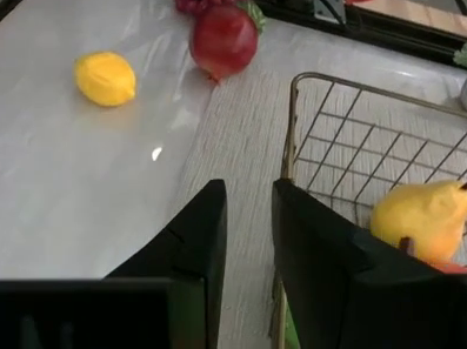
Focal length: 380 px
Measured across, the lemon at pixel (106, 78) comes to 60 millimetres.
The lemon at pixel (106, 78) is at a depth of 380 millimetres.
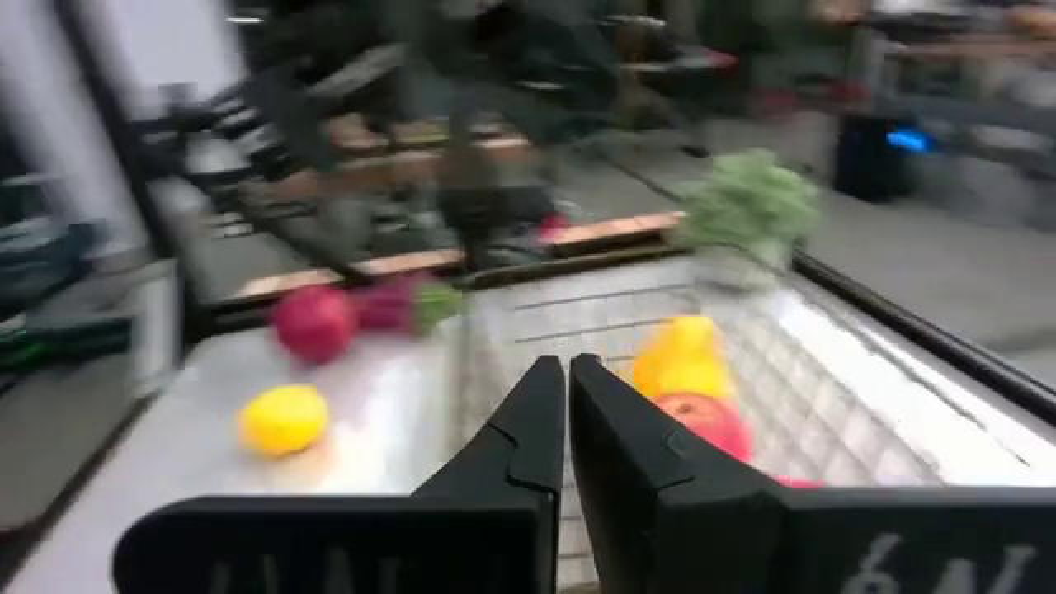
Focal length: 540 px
Measured across, the red toy fruit at pixel (314, 315) comes to 83 millimetres.
The red toy fruit at pixel (314, 315) is at a depth of 533 millimetres.
